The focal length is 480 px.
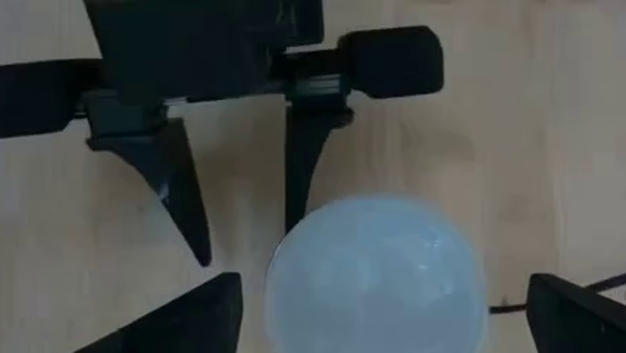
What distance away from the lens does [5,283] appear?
26.6cm

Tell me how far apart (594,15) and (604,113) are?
63 mm

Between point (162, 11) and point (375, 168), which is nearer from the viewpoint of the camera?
point (162, 11)

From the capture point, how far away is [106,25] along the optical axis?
0.139 metres

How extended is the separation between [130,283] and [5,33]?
0.168 meters

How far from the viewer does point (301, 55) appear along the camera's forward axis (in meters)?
0.216

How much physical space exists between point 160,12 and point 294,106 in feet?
0.297

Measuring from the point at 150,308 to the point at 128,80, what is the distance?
15.7 centimetres

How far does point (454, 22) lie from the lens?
293 mm

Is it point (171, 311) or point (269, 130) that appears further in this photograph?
point (269, 130)

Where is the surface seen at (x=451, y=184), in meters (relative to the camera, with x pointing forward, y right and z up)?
(0.272, 0.080, -0.005)

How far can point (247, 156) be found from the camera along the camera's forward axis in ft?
0.913

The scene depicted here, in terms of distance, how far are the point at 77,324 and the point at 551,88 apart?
0.303 meters

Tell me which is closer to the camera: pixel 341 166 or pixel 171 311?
pixel 171 311

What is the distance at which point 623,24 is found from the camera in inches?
11.41

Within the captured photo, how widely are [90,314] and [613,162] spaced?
0.310m

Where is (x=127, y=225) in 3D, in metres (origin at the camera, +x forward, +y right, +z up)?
(0.271, -0.104, -0.028)

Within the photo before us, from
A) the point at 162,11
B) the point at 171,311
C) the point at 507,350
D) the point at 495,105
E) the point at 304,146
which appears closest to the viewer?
the point at 171,311

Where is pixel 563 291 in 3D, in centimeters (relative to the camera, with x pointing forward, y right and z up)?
(9.0, 4.9, -2.3)

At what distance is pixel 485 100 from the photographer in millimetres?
282

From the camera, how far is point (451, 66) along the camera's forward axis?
0.287m

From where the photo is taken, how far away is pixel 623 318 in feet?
0.252

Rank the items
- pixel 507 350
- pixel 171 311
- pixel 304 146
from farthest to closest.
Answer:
pixel 507 350 > pixel 304 146 > pixel 171 311
